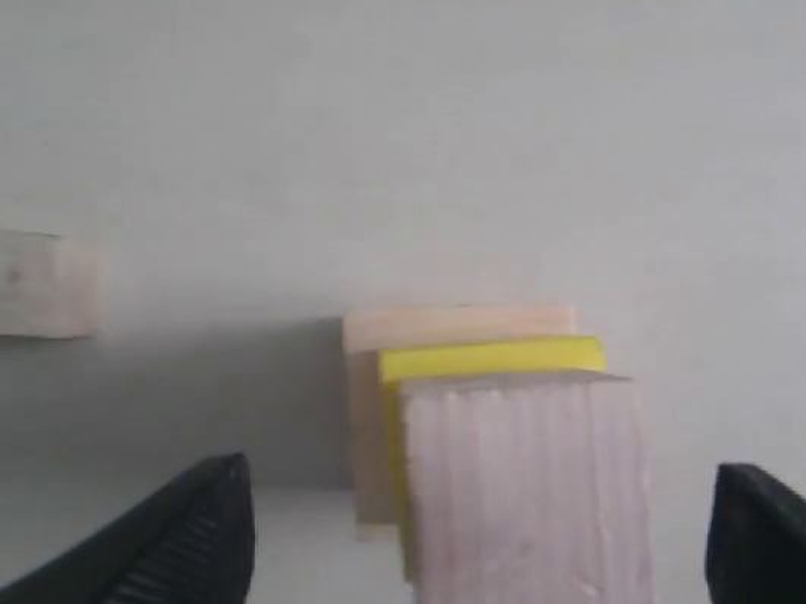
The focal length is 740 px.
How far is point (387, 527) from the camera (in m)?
0.25
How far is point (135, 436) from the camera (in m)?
0.32
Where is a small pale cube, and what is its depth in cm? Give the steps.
Pixel: (527, 463)
Opposite edges: (414, 515), (647, 496)
Size in the image = √((647 − 414)² + (515 − 496)²) = 234 px
Real size ≈ 4.7 cm
Depth = focal length × real size / size in the image = 740 × 4.7 / 234 = 14.9 cm
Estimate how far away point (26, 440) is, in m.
0.31
